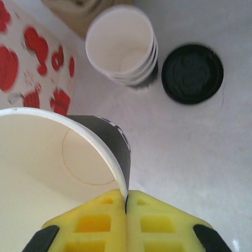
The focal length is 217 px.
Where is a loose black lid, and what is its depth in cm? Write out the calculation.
Position in the image: (192, 74)
Edge pixels: (161, 77), (222, 70)
Size in the image = √((222 − 161)² + (77 − 70)²) = 61 px
Real size ≈ 8.9 cm
Depth = focal length × real size ÷ size in the image = 217 × 8.9 ÷ 61 = 31.7 cm
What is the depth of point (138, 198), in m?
0.081
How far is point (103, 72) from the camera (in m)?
0.274
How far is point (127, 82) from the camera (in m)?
0.306
